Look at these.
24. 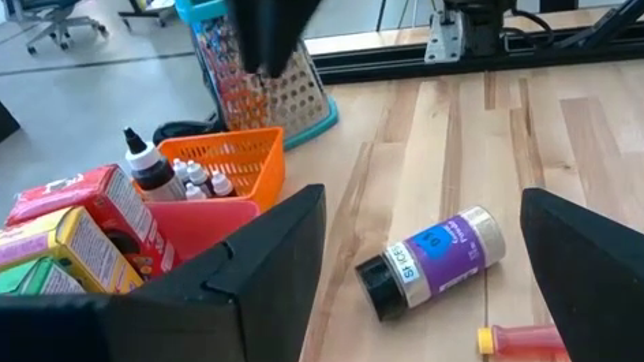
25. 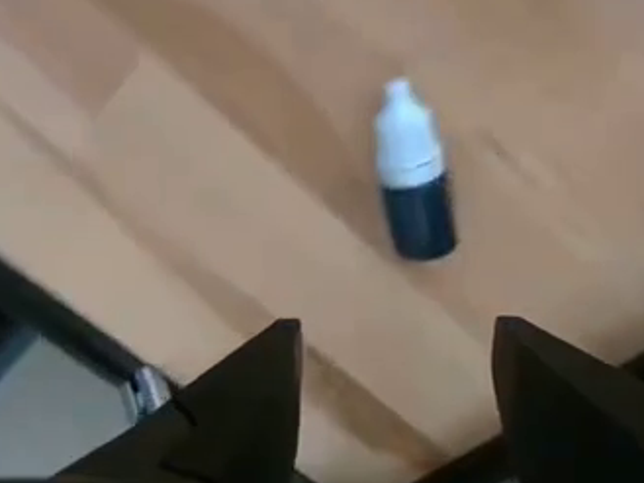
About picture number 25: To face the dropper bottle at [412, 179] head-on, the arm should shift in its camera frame up.
